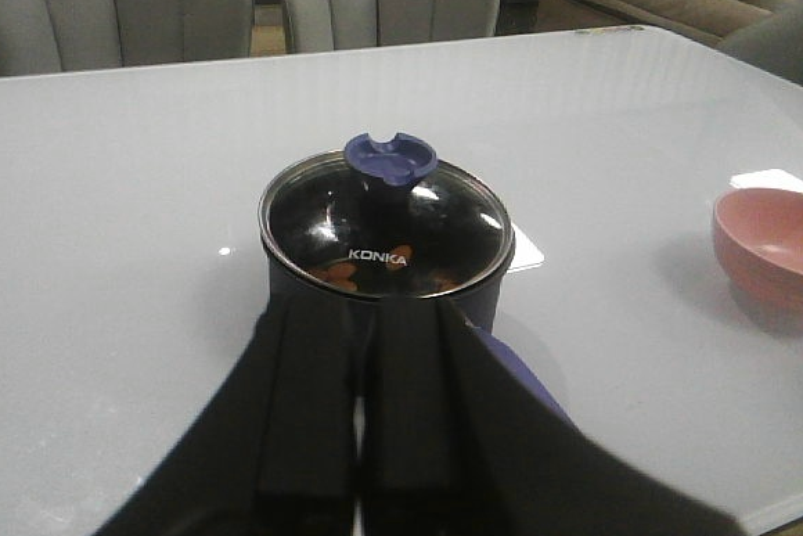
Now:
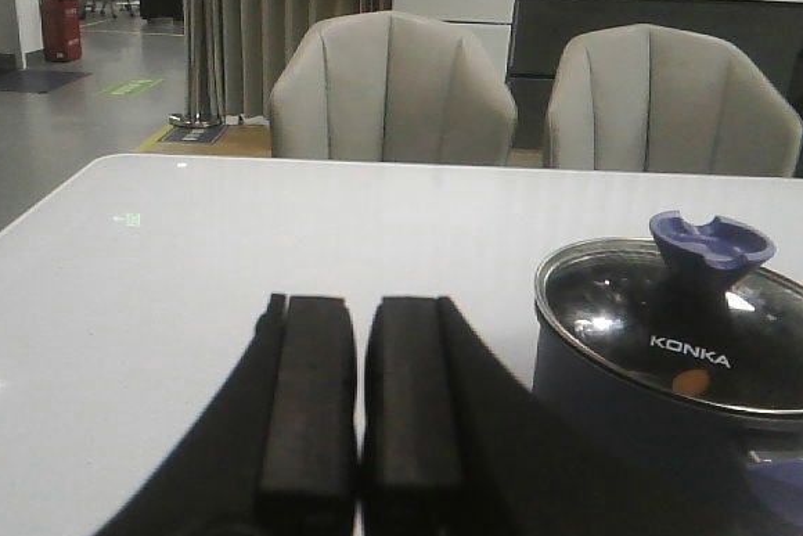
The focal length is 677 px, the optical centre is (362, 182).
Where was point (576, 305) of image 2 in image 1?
[293, 231]
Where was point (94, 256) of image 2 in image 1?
out of view
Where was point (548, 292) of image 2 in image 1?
[271, 222]
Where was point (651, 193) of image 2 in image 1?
[373, 70]
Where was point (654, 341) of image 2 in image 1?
[351, 254]
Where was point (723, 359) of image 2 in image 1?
[402, 259]
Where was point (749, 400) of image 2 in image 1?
[419, 290]
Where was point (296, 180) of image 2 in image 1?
[20, 103]
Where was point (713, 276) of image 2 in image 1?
[393, 190]
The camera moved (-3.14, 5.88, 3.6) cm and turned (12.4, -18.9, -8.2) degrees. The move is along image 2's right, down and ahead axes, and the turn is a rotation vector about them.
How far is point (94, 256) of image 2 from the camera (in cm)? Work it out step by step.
Match in image 1: out of view, so can't triangulate
Depth by eye ≈ 60.8 cm
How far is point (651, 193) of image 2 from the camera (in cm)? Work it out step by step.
Match in image 1: (373, 70)
Lens distortion: small
Without the rotation = (373, 70) rotated by (-12.4, 18.9, 8.2) degrees = (611, 236)
Shift in y = 236 - 193 = 43 px
Pixels from centre = 236 - 182 = 54 px
Depth = (focal length × move down - pixels from centre × move ahead) / shift = (677 × 5.88 - 54 × 3.6) / 43 = (3980.76 - 194.4) / 43 = 3786.36 / 43 = 88.1 cm
